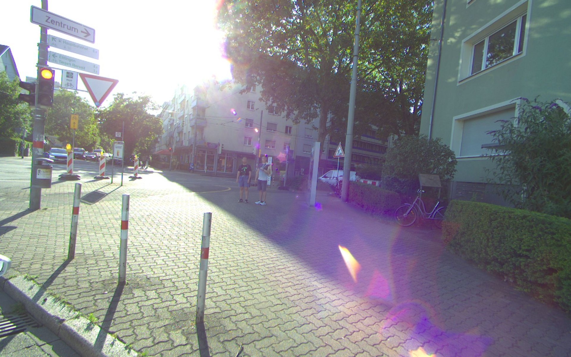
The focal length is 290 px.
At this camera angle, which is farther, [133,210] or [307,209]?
[307,209]

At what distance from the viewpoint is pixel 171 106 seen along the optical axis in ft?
226

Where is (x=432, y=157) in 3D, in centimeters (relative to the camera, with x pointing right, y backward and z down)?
(455, -913, -87)

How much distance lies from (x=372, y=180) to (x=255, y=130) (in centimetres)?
3498

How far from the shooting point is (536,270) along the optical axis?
12.3 ft

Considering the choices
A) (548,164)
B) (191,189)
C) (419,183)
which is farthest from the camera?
(191,189)

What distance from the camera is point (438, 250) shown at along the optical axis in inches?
238

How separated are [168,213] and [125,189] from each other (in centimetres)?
537

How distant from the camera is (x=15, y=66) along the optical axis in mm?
55445

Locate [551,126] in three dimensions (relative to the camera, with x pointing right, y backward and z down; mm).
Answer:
(4544, -5030, -987)

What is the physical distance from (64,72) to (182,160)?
46.8 metres

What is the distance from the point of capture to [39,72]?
639 centimetres

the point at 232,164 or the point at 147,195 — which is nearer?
the point at 147,195

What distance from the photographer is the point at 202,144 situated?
4264cm

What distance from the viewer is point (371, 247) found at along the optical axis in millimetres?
5984

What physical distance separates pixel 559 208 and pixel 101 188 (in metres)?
13.2

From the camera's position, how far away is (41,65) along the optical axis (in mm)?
6593

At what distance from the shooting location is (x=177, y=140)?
5420cm

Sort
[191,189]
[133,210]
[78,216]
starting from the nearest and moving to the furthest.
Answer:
[78,216] < [133,210] < [191,189]

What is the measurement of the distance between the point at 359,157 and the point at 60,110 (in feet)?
232

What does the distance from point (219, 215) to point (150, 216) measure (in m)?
1.66

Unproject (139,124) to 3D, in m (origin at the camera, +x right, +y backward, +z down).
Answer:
(-20.42, -40.60, -8.30)
